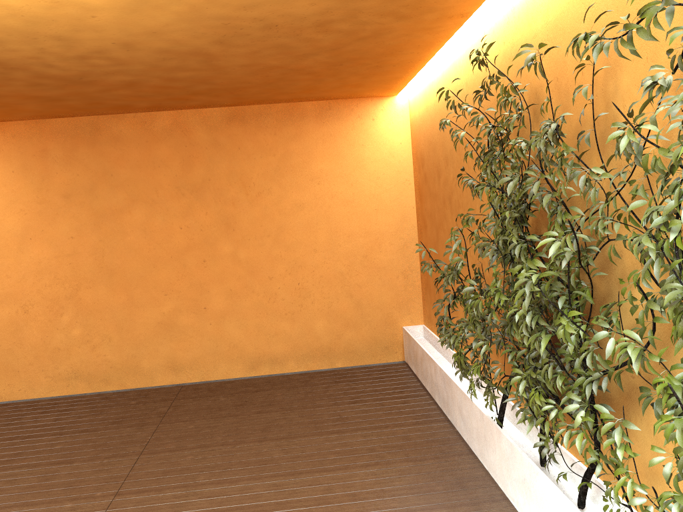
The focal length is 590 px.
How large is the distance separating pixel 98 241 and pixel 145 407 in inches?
74.5

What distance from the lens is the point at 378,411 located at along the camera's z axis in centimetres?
520

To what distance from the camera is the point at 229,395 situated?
19.7ft

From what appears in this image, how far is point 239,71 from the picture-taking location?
4860mm

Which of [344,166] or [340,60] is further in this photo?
[344,166]

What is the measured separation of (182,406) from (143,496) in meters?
1.84

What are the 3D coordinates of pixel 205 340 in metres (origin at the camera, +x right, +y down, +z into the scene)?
(-1.52, 0.94, 6.61)

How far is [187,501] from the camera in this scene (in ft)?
12.6

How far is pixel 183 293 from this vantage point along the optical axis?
21.5 feet

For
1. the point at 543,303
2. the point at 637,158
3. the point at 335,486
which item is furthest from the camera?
the point at 335,486

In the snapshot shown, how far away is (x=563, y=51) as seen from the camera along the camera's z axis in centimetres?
291

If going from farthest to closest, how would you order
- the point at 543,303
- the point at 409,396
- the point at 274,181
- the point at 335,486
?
the point at 274,181 → the point at 409,396 → the point at 335,486 → the point at 543,303

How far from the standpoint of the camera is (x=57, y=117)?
6.25 metres

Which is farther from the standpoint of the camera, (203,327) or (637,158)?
(203,327)

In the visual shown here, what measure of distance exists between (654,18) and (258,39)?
288cm

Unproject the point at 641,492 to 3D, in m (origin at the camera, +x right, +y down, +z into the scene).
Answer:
(0.99, 0.78, 1.94)

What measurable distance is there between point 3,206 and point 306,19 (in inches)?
174

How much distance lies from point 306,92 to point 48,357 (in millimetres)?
4008

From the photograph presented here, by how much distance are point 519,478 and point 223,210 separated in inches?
169

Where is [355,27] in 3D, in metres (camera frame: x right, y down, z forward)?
(0.09, -1.51, 3.89)

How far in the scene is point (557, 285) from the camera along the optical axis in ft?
8.31

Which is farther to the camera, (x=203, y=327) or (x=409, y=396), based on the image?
(x=203, y=327)

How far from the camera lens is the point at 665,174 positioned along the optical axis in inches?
71.7
